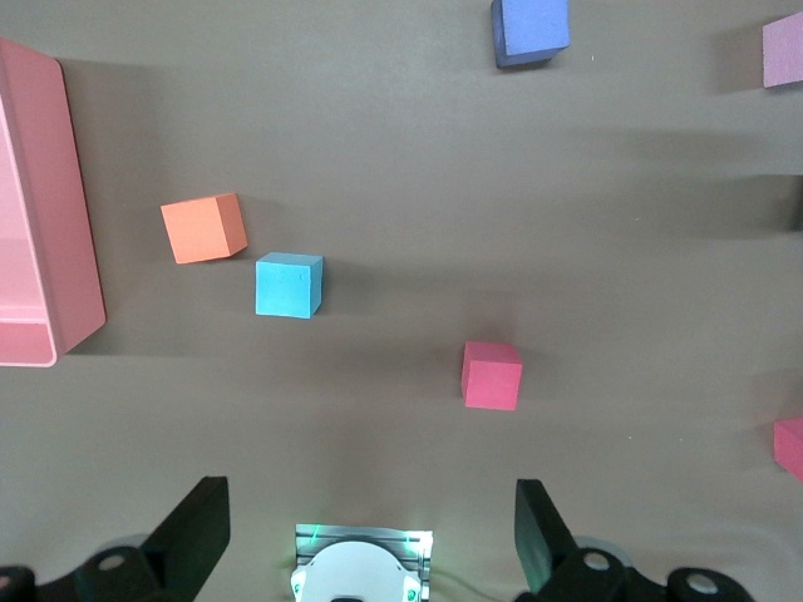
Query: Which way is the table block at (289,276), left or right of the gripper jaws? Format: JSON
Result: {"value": "left"}
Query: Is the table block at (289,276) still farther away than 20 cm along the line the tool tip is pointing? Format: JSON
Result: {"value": true}
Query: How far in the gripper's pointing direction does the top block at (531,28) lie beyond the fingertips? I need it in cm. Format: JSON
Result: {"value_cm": 30.6}
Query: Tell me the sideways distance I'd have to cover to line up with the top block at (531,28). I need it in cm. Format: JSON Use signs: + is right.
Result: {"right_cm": 12.5}
